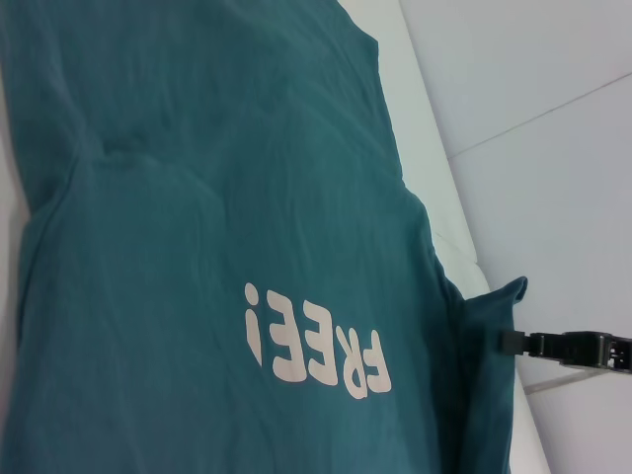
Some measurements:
For this image, determine the depth of the spot at pixel (354,370). (in inches) A rough figure will do. Format: JSON
=> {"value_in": 16}
Give me the depth of the spot at pixel (71,191). (in inches) A rough figure will do. Format: JSON
=> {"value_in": 9}
Could you estimate how far the spot at pixel (179,194) is from the camera? (in inches) A rough figure will do. Format: JSON
=> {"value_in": 12}
